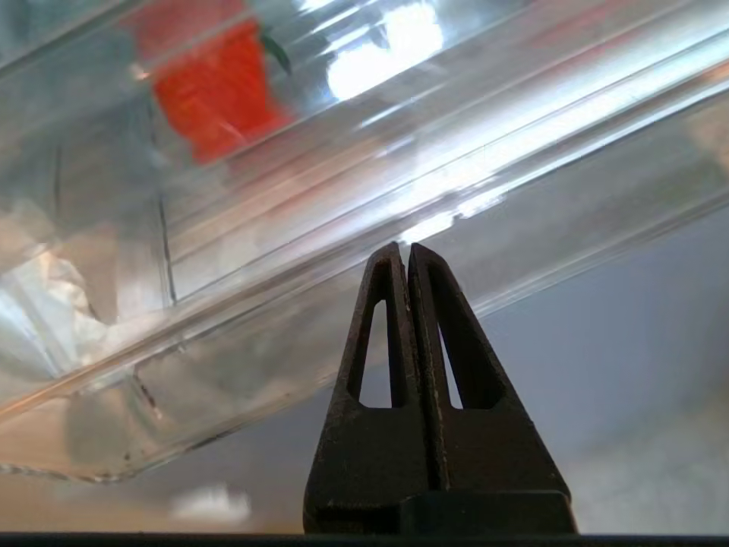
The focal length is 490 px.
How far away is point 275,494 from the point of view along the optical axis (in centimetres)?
41.2

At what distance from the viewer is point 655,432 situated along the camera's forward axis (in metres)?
0.884

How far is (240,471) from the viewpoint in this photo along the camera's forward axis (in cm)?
36.7

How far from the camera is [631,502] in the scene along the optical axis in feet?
2.782

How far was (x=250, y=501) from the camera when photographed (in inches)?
16.48

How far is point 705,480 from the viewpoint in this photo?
0.832 metres

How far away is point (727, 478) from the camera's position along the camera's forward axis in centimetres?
82.4

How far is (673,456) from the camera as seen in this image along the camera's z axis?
2.822 feet

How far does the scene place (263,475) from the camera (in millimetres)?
381
